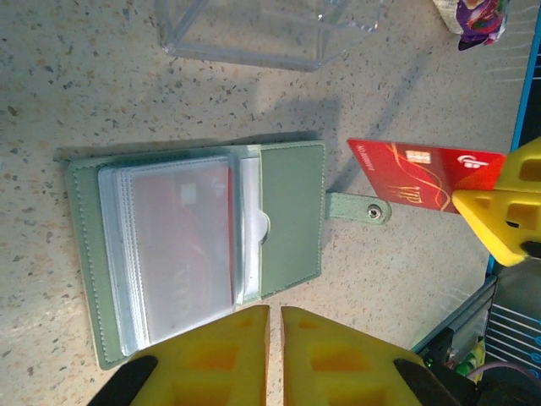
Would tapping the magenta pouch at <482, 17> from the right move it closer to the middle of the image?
Yes.

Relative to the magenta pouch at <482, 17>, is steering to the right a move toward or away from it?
Toward.

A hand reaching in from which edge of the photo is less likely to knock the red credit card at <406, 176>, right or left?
Left.

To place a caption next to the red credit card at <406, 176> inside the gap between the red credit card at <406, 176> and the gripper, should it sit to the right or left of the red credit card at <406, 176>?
Left.

